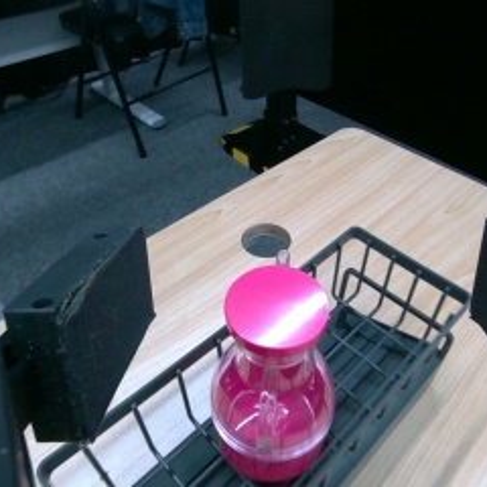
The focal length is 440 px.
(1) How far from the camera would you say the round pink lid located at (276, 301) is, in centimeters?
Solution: In camera coordinates, the round pink lid located at (276, 301) has a depth of 18.0 cm.
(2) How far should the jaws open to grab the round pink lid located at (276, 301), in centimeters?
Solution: To fit around the round pink lid located at (276, 301), the fingers should spread 4.1 cm.
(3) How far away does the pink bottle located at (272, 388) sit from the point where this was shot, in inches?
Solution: From where the picture was taken, the pink bottle located at (272, 388) is about 7.5 in away.
